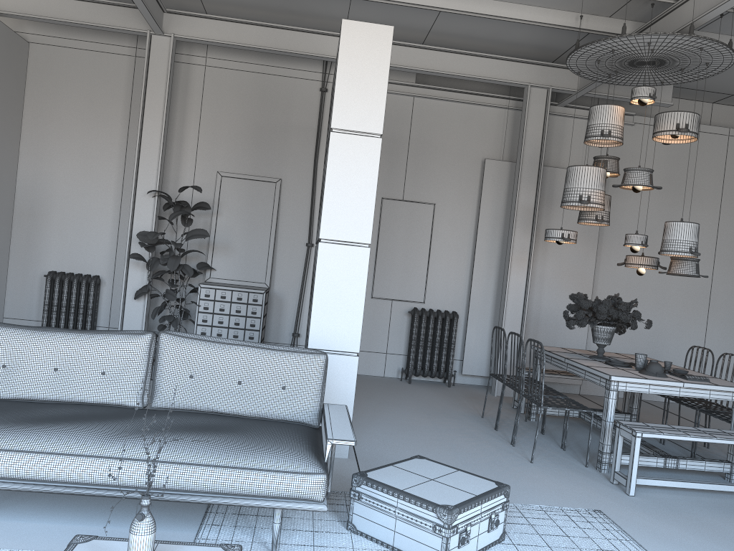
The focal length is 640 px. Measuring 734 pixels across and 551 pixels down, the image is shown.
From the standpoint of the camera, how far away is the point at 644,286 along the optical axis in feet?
28.7

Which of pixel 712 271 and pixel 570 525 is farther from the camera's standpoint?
pixel 712 271

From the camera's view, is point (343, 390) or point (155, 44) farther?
point (155, 44)

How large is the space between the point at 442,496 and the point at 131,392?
1830 millimetres

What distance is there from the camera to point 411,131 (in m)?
8.39

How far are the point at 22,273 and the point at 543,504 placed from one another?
684 cm

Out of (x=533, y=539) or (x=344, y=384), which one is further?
(x=344, y=384)

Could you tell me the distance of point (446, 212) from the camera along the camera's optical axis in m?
8.47

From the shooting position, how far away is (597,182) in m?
6.01

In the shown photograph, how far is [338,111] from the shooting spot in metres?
4.70

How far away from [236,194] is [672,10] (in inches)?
206

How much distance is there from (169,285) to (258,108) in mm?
2539

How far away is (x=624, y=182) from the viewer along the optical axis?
574cm

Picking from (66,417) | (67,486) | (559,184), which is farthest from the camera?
(559,184)

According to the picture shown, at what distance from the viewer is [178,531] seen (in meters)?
3.26

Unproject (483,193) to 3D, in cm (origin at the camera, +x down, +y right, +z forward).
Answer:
(-108, 153, 833)

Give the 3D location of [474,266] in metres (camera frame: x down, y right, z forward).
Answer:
(-0.12, 1.42, 8.35)

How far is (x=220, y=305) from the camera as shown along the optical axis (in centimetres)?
757

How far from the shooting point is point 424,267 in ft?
27.7

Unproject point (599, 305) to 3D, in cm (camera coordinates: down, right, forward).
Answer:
(28, 221, 604)

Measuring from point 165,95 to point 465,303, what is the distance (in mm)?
4582

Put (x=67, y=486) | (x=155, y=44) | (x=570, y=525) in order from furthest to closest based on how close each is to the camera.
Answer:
(x=155, y=44), (x=570, y=525), (x=67, y=486)

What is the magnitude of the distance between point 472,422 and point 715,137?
18.4ft
